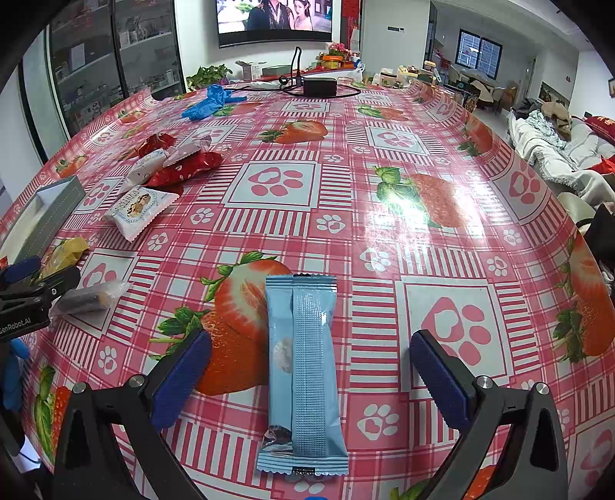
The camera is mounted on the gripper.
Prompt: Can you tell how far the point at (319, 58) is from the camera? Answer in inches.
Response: 90.5

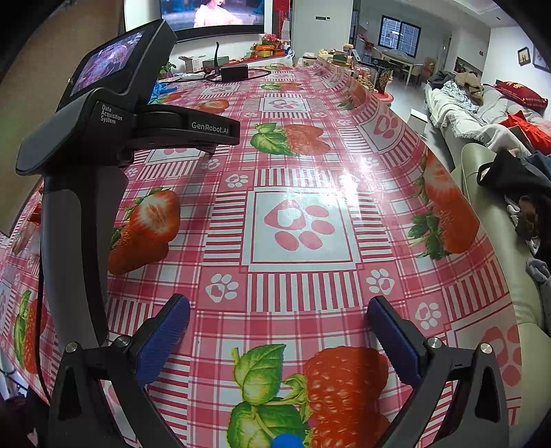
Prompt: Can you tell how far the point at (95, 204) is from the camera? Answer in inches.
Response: 3.1

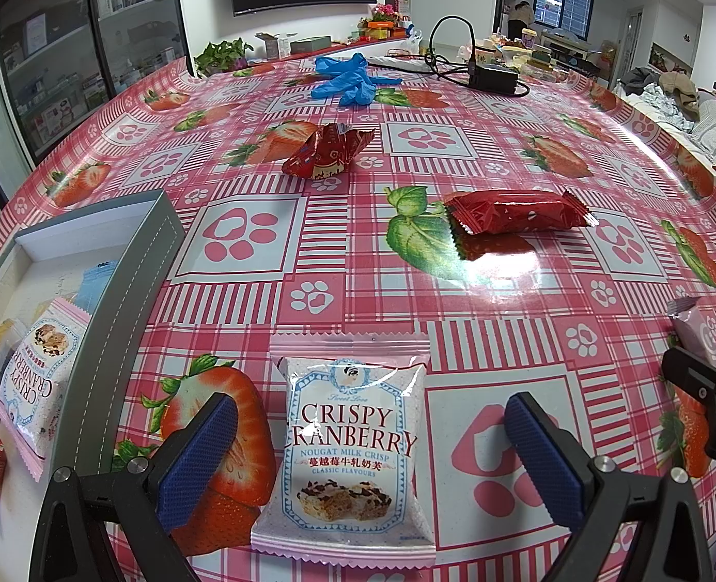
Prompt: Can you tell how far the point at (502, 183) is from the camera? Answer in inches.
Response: 8.0

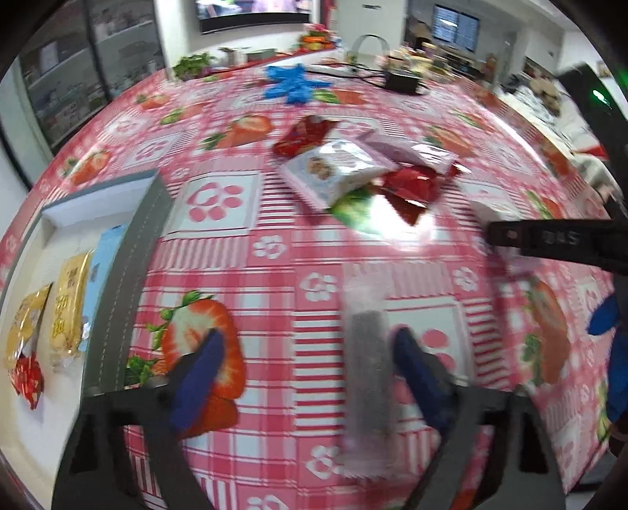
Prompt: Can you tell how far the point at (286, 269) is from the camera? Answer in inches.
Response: 5.5

